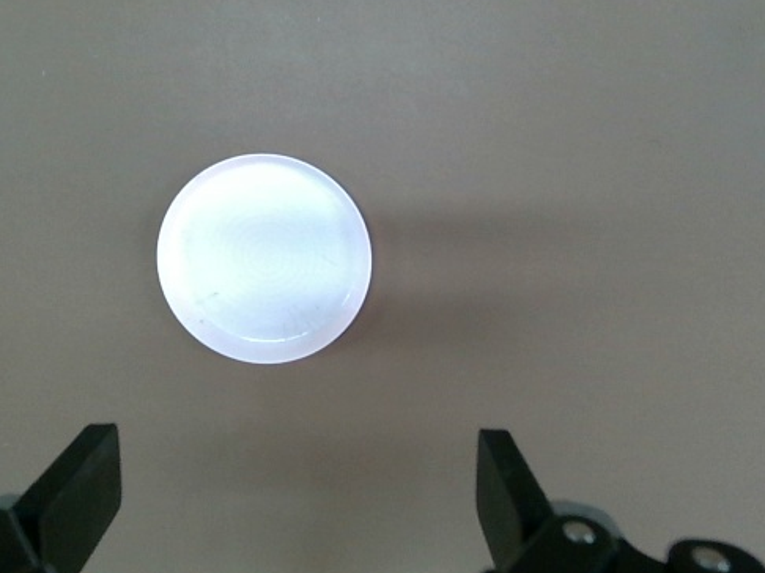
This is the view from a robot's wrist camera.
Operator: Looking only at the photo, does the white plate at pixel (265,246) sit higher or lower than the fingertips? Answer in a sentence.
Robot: The white plate at pixel (265,246) is higher in the photo.
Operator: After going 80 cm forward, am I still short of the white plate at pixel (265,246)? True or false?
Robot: False.
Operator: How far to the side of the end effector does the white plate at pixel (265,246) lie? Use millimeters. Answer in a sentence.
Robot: Laterally, the white plate at pixel (265,246) lies away from the gripper tips by 55 mm left.
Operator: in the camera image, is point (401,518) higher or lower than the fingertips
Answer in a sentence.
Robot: Point (401,518) is lower in the camera image.
